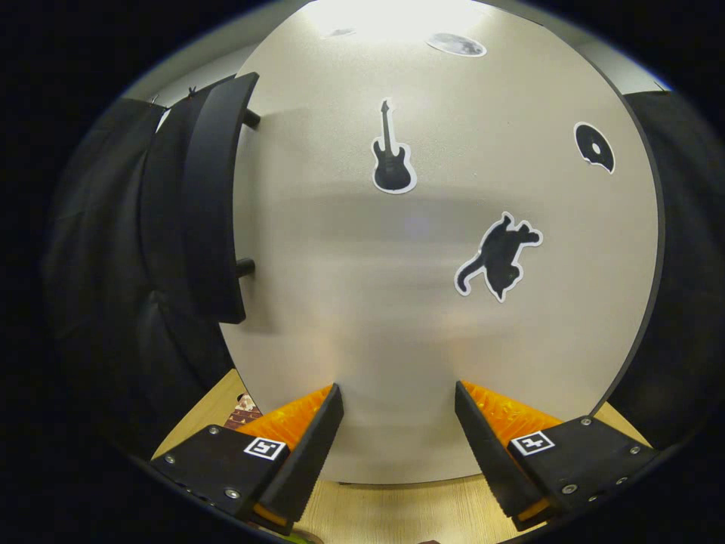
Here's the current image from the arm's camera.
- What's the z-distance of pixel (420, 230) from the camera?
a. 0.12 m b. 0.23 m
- a
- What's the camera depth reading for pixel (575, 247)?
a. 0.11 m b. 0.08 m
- a
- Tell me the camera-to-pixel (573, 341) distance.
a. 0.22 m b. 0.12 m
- b
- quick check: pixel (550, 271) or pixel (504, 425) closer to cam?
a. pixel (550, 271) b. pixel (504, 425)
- b
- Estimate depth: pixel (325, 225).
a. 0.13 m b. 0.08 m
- a
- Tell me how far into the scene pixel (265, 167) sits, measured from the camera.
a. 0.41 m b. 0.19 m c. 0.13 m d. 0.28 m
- c
